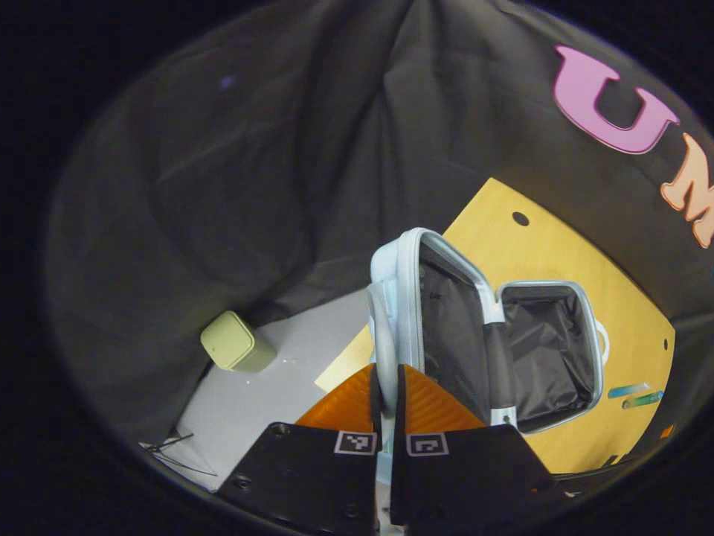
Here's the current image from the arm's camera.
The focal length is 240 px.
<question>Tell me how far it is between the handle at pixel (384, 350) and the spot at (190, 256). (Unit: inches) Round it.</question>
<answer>22</answer>
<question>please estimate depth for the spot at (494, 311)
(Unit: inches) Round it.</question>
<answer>11</answer>
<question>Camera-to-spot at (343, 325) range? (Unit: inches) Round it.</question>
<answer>42</answer>
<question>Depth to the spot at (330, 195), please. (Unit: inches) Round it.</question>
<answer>30</answer>
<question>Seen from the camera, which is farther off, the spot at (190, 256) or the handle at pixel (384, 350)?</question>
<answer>spot at (190, 256)</answer>
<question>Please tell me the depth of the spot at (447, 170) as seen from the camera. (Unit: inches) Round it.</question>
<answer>27</answer>
